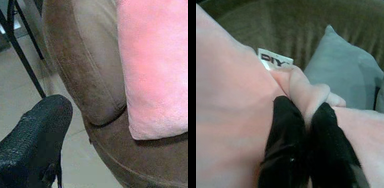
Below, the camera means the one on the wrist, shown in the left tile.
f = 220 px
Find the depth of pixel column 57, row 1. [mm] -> 539 mm
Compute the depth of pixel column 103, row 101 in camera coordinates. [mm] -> 541 mm
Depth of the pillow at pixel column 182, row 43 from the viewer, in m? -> 0.356 m
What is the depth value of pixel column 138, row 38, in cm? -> 37.8 cm
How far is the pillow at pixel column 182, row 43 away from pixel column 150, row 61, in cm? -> 6.3 cm
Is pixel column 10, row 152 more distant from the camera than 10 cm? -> No
